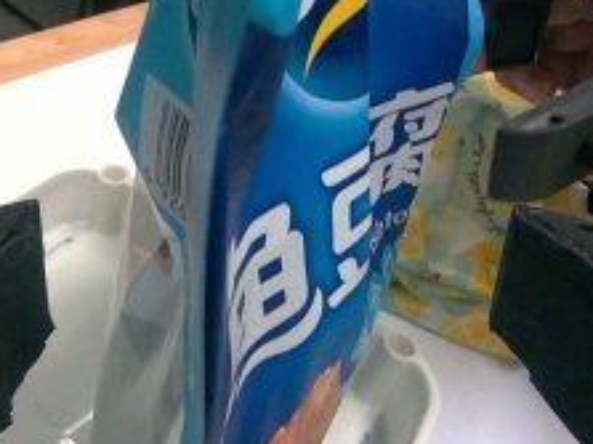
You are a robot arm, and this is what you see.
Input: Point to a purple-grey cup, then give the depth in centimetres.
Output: I can't tell, because I don't see any purple-grey cup.
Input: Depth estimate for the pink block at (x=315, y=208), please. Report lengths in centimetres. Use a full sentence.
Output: I can't see the pink block here.
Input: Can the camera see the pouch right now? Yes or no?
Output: Yes.
